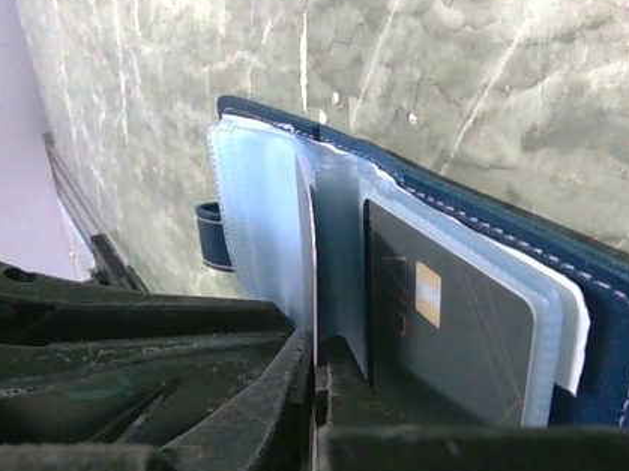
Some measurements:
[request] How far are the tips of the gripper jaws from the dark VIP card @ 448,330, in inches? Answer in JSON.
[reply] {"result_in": 1.7}
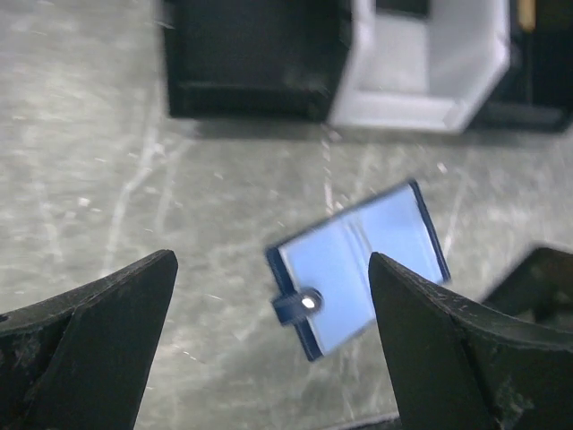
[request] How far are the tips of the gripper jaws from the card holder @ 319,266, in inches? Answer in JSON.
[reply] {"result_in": 5.4}
